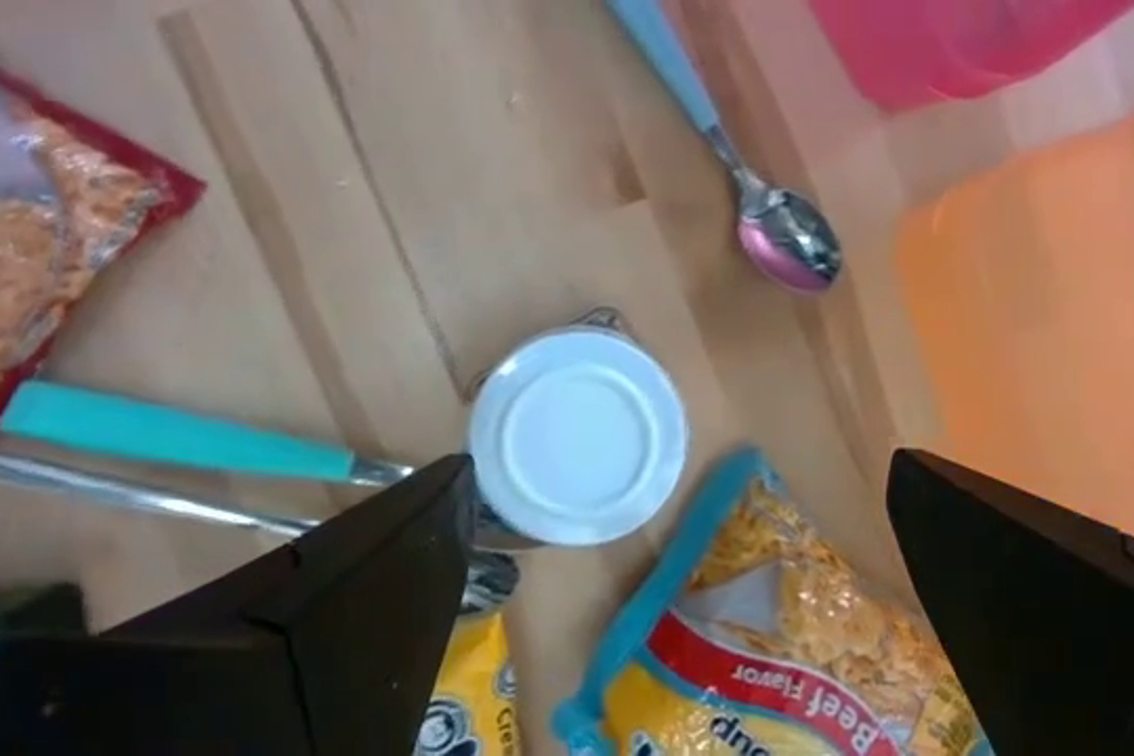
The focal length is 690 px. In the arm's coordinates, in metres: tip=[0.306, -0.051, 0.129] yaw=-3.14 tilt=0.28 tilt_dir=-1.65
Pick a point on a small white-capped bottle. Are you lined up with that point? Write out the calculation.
Small white-capped bottle: pixel (578, 444)
Spot straight below the gripper: (679, 450)
Gap right in the picture ≈ -0.021 m
Gap up in the picture ≈ 0.002 m
Picture right, in the arm's axes = (cos(yaw), sin(yaw)) = (cos(-3.14), sin(-3.14)) = (-1.000, -0.002)
Picture up, in the arm's axes = (-sin(yaw), cos(yaw)) = (0.002, -1.000)
Move = gap right * picture right + gap up * picture up = -0.021 * (-1.000, -0.002) + 0.002 * (0.002, -1.000) = (0.021, -0.002) m
New position = tip + move = (0.306, -0.051) + (0.021, -0.002) = (0.327, -0.053) m
Length of the move = sqrt(0.021^2 + (-0.002)^2) = 0.021 m
Lined up (within 0.02 m)? 0.021 >= 0.02, so no
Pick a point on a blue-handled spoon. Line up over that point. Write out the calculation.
Blue-handled spoon: pixel (784, 236)
Spot straight below the gripper: (679, 450)
Gap right in the picture ≈ 0.044 m
Gap up in the picture ≈ 0.055 m
Picture right, in the arm's axes = (cos(yaw), sin(yaw)) = (cos(-3.14), sin(-3.14)) = (-1.000, -0.002)
Picture up, in the arm's axes = (-sin(yaw), cos(yaw)) = (0.002, -1.000)
Move = gap right * picture right + gap up * picture up = 0.044 * (-1.000, -0.002) + 0.055 * (0.002, -1.000) = (-0.044, -0.055) m
New position = tip + move = (0.306, -0.051) + (-0.044, -0.055) = (0.262, -0.106) m
Length of the move = sqrt((-0.044)^2 + (-0.055)^2) = 0.070 m
Lined up to begin with (within 0.02 m)? 0.070 >= 0.02, so no
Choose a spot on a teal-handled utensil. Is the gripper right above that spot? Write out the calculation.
Teal-handled utensil: pixel (164, 439)
Spot straight below the gripper: (679, 450)
Gap right in the picture ≈ -0.163 m
Gap up in the picture ≈ -0.013 m
Picture right, in the arm's axes = (cos(yaw), sin(yaw)) = (cos(-3.14), sin(-3.14)) = (-1.000, -0.002)
Picture up, in the arm's axes = (-sin(yaw), cos(yaw)) = (0.002, -1.000)
Move = gap right * picture right + gap up * picture up = -0.163 * (-1.000, -0.002) + (-0.013) * (0.002, -1.000) = (0.163, 0.013) m
New position = tip + move = (0.306, -0.051) + (0.163, 0.013) = (0.469, -0.038) m
Length of the move = sqrt(0.163^2 + 0.013^2) = 0.164 m
Lined up (within 0.02 m)? 0.164 >= 0.02, so no
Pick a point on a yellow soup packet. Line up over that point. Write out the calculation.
Yellow soup packet: pixel (794, 633)
Spot straight below the gripper: (679, 450)
Gap right in the picture ≈ 0.045 m
Gap up in the picture ≈ -0.074 m
Picture right, in the arm's axes = (cos(yaw), sin(yaw)) = (cos(-3.14), sin(-3.14)) = (-1.000, -0.002)
Picture up, in the arm's axes = (-sin(yaw), cos(yaw)) = (0.002, -1.000)
Move = gap right * picture right + gap up * picture up = 0.045 * (-1.000, -0.002) + (-0.074) * (0.002, -1.000) = (-0.045, 0.074) m
New position = tip + move = (0.306, -0.051) + (-0.045, 0.074) = (0.261, 0.023) m
Length of the move = sqrt((-0.045)^2 + 0.074^2) = 0.087 m
Lined up to begin with (within 0.02 m)? 0.087 >= 0.02, so no
